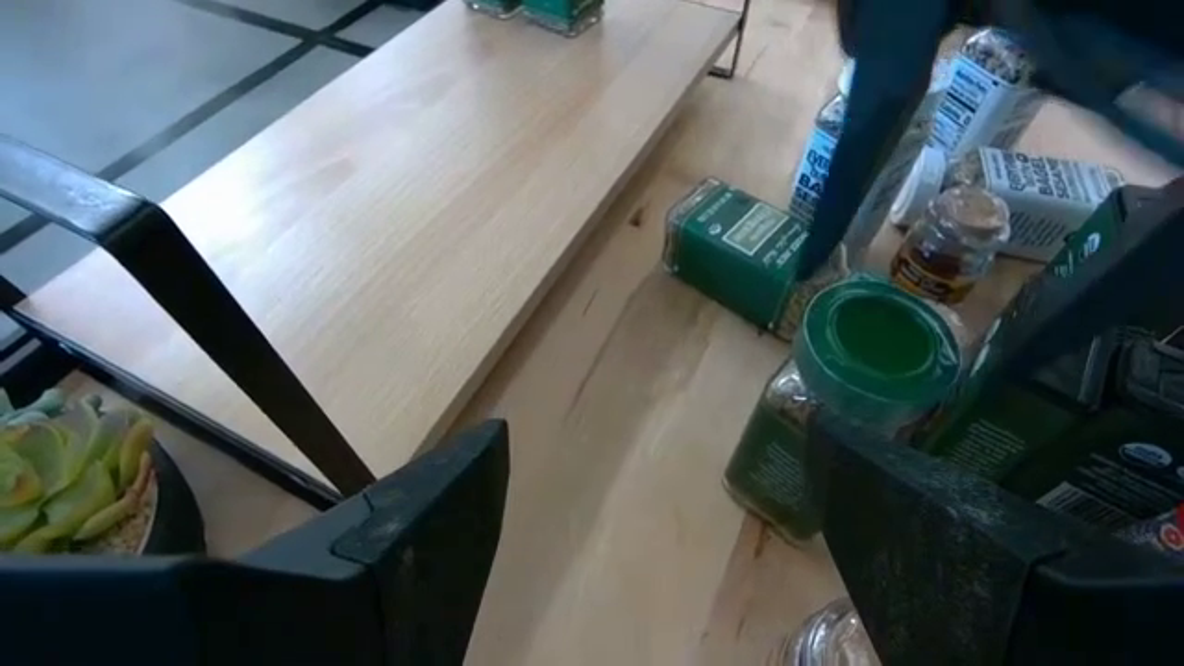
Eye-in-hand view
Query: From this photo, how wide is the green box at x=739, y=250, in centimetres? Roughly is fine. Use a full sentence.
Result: In reality, the green box at x=739, y=250 is 7 cm wide.
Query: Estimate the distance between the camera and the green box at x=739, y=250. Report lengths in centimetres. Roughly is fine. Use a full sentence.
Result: From the lens, the green box at x=739, y=250 is about 28 cm away.
